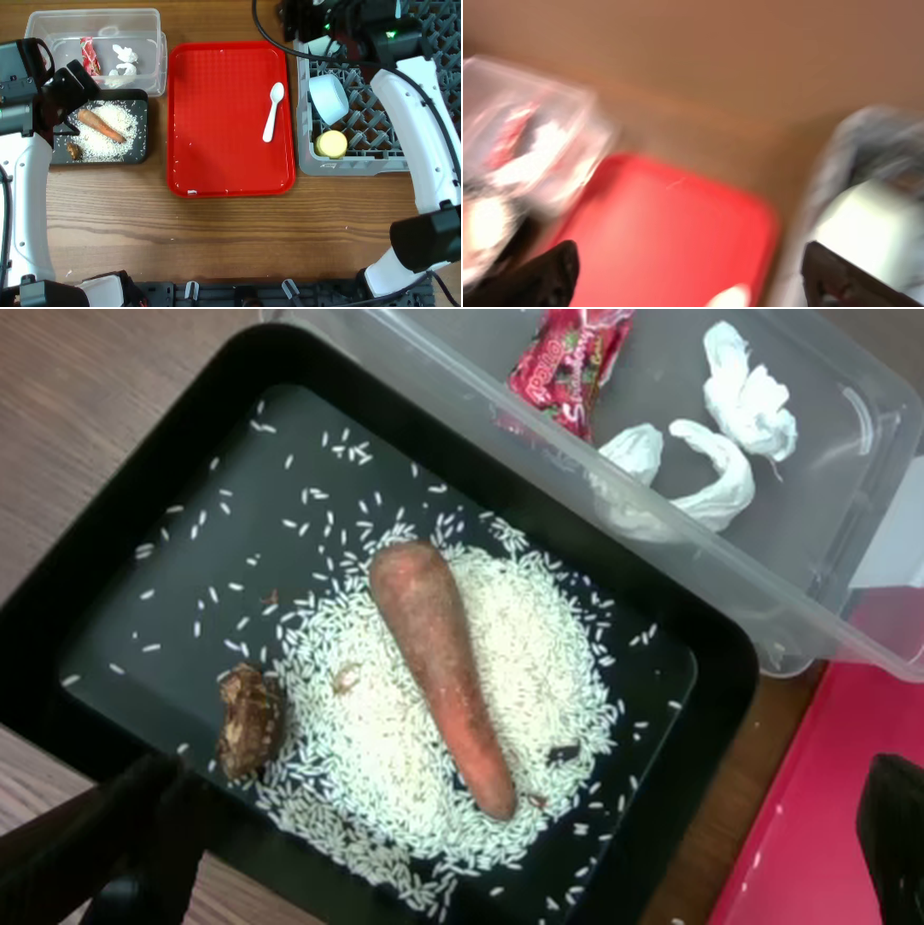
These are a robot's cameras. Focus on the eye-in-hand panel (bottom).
Where along the depth axis is the black tray located at (89, 588), counting from the camera? Measure in cm.
29cm
how much do we shift the wrist sideways to center the fingers on the black tray located at (89, 588)
Measure in cm.
left 19cm
